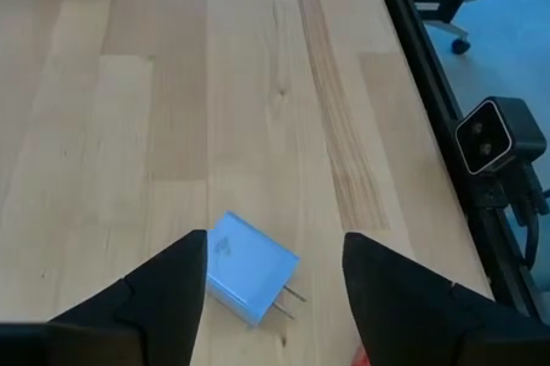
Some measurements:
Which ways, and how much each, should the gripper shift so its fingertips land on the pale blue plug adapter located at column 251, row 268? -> I'd say 2 mm left, 72 mm down and 102 mm forward.
